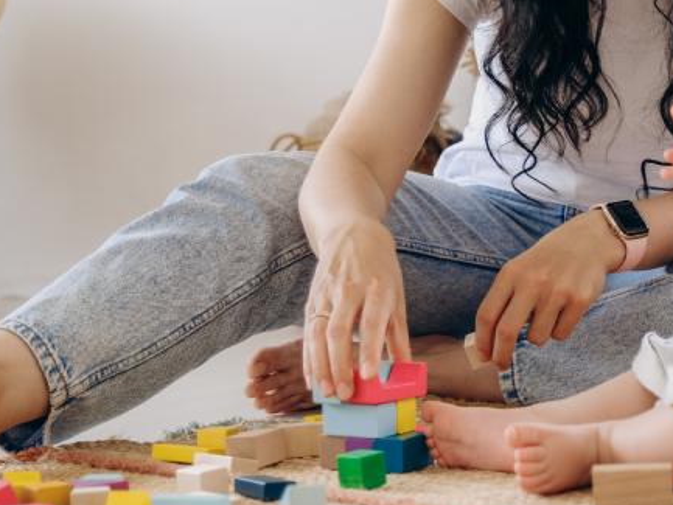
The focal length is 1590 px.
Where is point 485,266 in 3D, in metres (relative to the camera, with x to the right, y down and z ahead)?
(0.13, 0.01, 1.43)

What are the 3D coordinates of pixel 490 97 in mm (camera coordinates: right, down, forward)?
(151, -153, 1556)

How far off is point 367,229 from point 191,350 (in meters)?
0.20

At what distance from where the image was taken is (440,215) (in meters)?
1.42

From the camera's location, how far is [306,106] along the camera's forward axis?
3102 millimetres

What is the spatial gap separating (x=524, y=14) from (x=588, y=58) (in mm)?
86

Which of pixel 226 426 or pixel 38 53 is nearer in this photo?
pixel 226 426

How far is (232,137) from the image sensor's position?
10.4 ft

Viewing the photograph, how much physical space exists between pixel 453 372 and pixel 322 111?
1578 millimetres

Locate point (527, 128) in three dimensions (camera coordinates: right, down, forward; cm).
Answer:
(18, -12, 150)

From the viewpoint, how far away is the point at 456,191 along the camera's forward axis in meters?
1.46

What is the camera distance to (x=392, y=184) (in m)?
1.33

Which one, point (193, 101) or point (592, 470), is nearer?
point (592, 470)

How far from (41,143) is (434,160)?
3.55 ft

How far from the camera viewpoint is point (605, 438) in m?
1.02

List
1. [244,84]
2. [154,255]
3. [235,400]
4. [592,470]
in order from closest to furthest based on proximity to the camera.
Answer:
[592,470] → [154,255] → [235,400] → [244,84]

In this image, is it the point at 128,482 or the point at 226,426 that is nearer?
the point at 128,482

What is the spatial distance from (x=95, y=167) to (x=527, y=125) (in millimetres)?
1922

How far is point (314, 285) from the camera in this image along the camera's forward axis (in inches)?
44.3

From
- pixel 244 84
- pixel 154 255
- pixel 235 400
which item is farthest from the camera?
pixel 244 84

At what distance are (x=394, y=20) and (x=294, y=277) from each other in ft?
0.83

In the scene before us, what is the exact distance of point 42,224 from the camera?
3.35m

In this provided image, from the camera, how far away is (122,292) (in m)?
1.22
